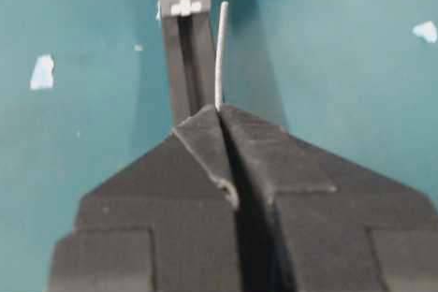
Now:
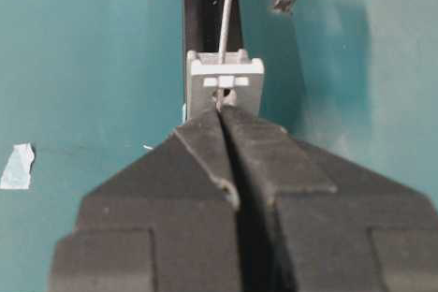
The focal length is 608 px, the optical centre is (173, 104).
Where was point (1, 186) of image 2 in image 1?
[31, 87]
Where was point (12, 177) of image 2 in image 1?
[39, 79]
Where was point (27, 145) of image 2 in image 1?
[47, 56]
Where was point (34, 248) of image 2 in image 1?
[62, 123]
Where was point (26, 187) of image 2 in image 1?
[51, 86]
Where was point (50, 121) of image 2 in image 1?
[62, 39]
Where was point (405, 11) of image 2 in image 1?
out of view
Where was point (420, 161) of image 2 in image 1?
[342, 34]
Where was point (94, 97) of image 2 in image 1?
[93, 20]
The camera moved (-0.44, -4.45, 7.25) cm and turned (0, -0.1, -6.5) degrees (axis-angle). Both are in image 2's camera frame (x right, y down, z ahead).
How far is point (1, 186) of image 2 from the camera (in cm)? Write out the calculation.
Same point in image 1: (31, 87)
Lens distortion: small
Without the rotation = (31, 87) rotated by (0, 0.1, 6.5) degrees = (35, 71)
Disparity in y = 71 - 186 = -115 px
Pixels from centre = 71 - 104 = -33 px
Depth = (focal length * move down - pixels from centre * move ahead) / disparity = (608 * (-4.45) - (-33) * 7.25) / (-115) = (-2705.6 - (-239.25)) / (-115) = -2466.35 / (-115) = 21.4 cm
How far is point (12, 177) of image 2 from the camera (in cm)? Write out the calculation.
Same point in image 1: (39, 79)
Lens distortion: small
Without the rotation = (39, 79) rotated by (0, 0.1, 6.5) degrees = (44, 64)
Disparity in y = 64 - 177 = -113 px
Pixels from centre = 64 - 104 = -40 px
Depth = (focal length * move down - pixels from centre * move ahead) / disparity = (608 * (-4.45) - (-40) * 7.25) / (-113) = (-2705.6 - (-290)) / (-113) = -2415.6 / (-113) = 21.4 cm
